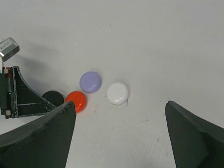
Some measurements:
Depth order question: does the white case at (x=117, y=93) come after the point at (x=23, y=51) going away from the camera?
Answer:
no
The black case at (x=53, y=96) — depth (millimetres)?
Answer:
434 millimetres
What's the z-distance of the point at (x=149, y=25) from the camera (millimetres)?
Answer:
469 millimetres
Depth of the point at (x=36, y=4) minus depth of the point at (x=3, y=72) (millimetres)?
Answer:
242 millimetres
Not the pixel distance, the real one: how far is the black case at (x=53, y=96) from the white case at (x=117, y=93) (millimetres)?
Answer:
145 millimetres
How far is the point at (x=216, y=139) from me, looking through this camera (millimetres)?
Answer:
75 millimetres
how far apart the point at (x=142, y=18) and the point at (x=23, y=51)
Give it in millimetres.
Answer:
339 millimetres
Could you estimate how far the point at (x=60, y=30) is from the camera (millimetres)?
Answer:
541 millimetres
